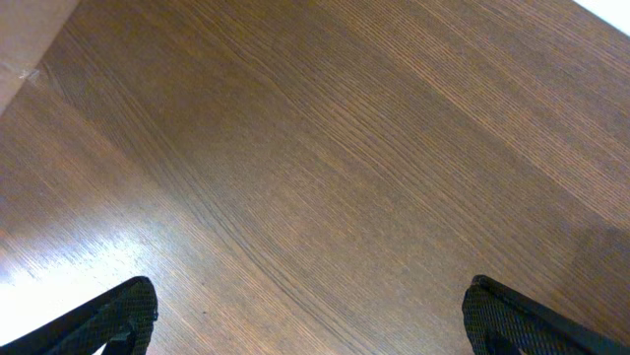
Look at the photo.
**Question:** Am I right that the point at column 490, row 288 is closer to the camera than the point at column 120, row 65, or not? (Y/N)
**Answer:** Y

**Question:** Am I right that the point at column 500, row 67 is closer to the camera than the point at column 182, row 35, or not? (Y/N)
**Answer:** Y

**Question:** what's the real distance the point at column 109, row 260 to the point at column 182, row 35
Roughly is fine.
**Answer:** 28 centimetres

